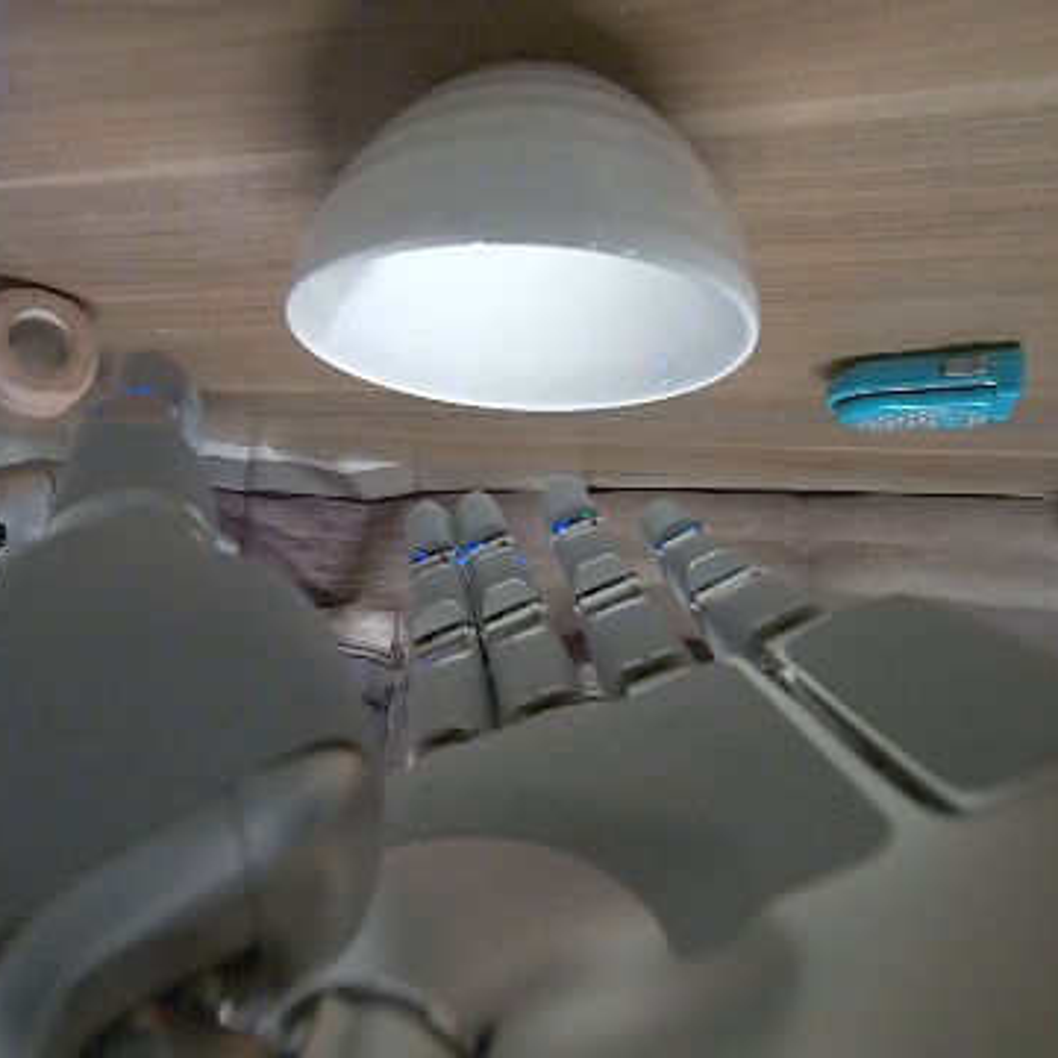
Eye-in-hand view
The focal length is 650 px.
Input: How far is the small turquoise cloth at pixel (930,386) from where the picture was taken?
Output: The depth is 34.0 cm.
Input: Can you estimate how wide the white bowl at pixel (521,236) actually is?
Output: It's about 10.5 cm across.
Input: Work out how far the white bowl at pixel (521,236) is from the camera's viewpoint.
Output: About 13.7 cm.
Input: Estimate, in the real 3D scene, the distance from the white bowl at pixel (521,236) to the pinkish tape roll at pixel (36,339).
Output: 35.8 cm or so.
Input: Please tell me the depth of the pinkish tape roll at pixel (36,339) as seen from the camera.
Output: Depth: 38.4 cm.
